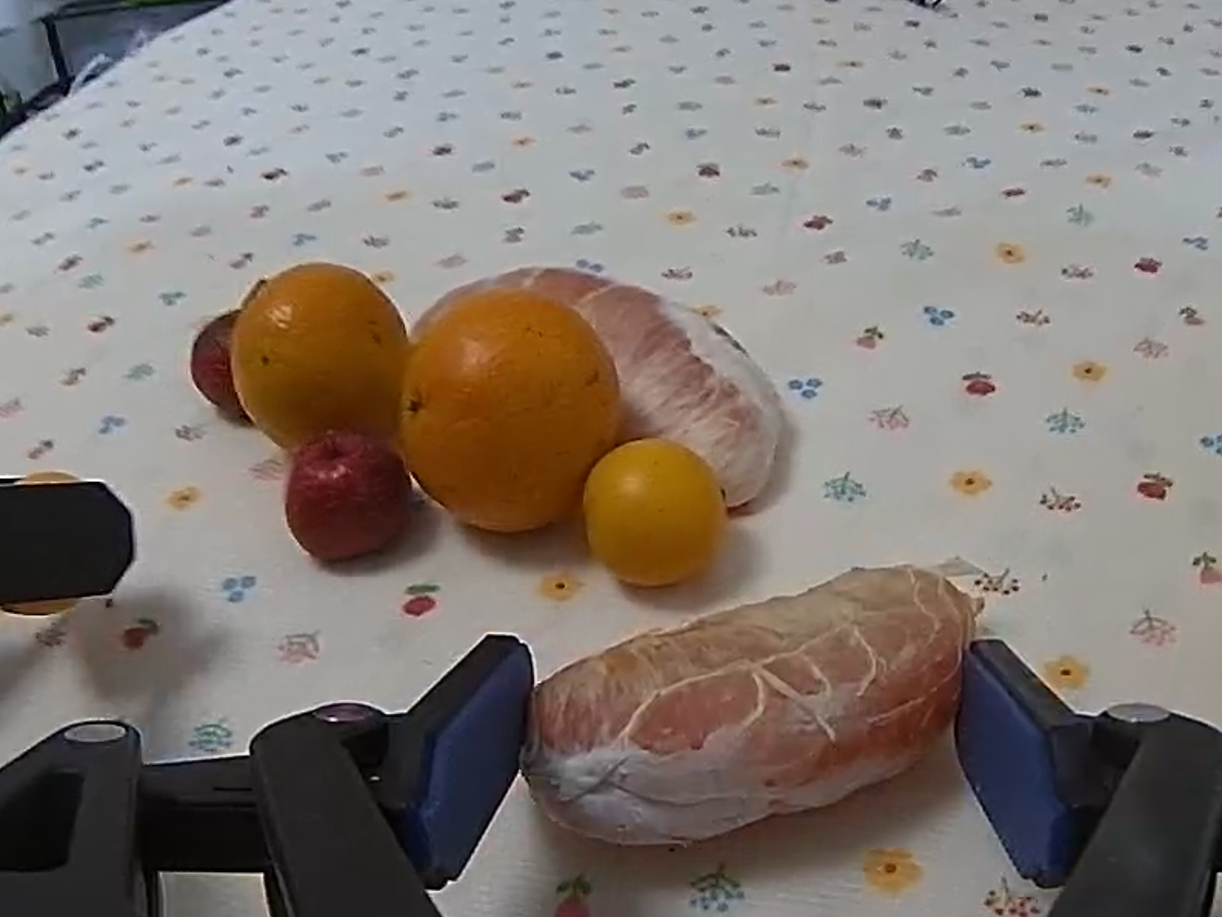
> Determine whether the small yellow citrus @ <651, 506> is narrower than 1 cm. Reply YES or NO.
NO.
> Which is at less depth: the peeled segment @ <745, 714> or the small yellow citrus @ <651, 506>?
The peeled segment.
